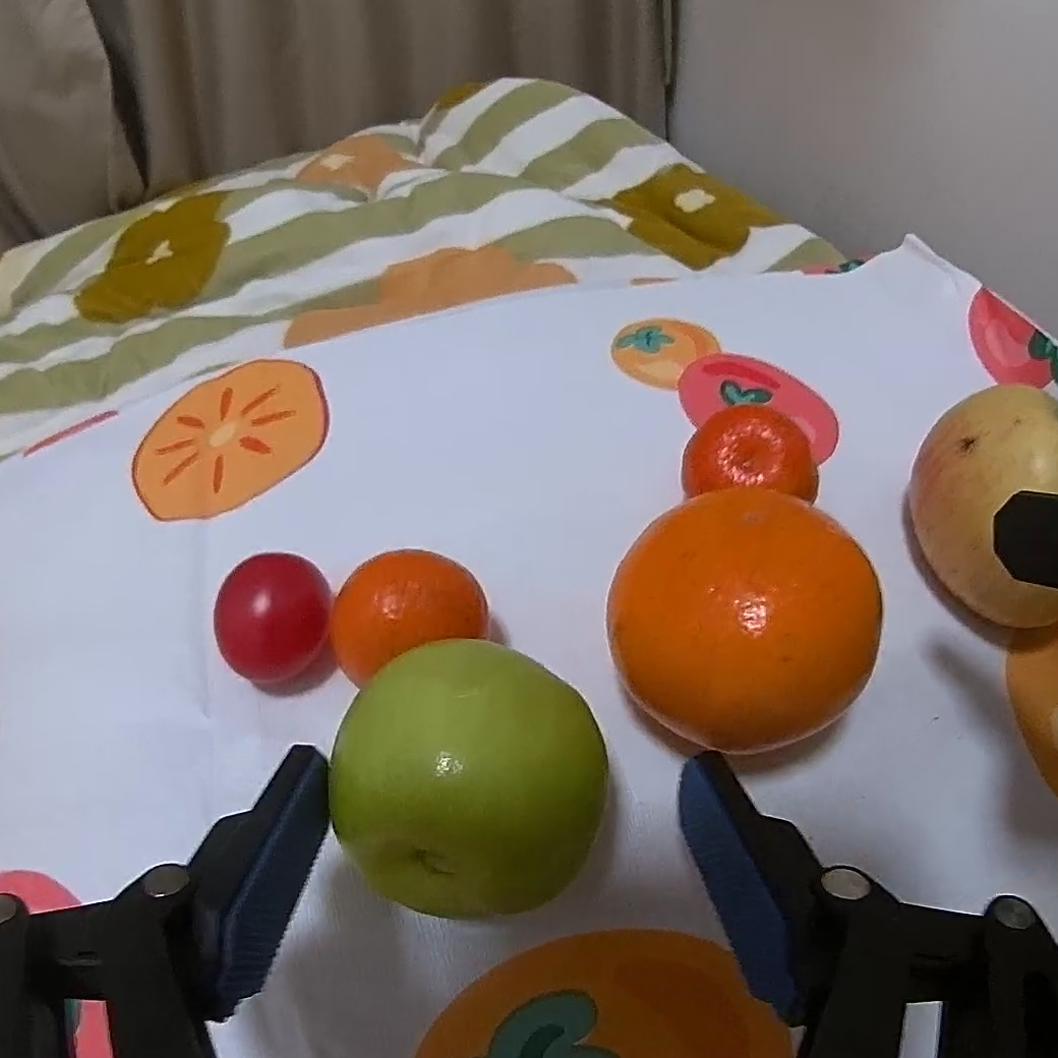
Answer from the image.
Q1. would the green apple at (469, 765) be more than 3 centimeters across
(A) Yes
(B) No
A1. (A)

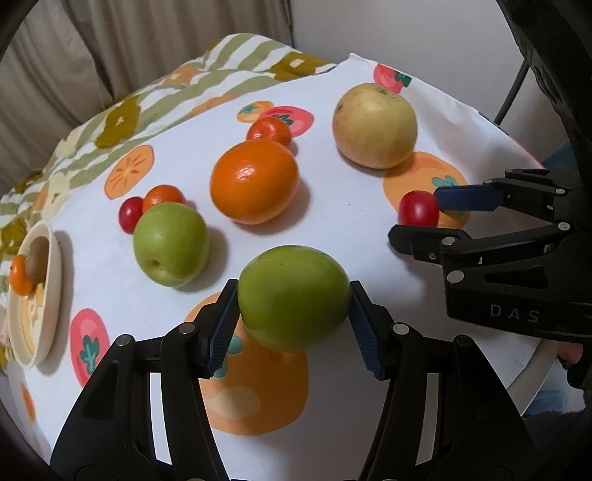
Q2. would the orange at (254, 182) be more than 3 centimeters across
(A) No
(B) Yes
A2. (B)

